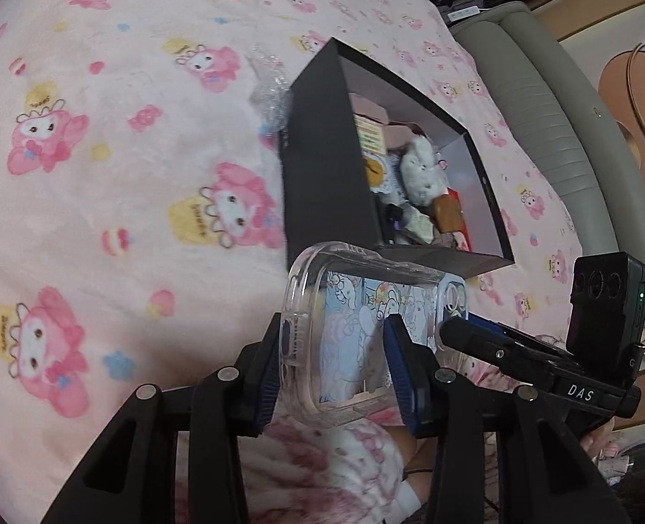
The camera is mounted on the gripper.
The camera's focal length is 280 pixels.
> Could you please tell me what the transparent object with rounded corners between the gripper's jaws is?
A clear plastic case
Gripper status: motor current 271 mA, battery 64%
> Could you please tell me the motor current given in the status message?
271 mA
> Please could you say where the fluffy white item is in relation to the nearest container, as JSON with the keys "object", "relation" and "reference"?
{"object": "fluffy white item", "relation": "in", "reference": "open black box"}
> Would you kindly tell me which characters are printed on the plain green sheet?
The sheet is actually pale pink rather than plain green, and it is printed with pink-hooded cartoon characters.
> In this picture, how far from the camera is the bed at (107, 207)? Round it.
Approximately 0.17 m
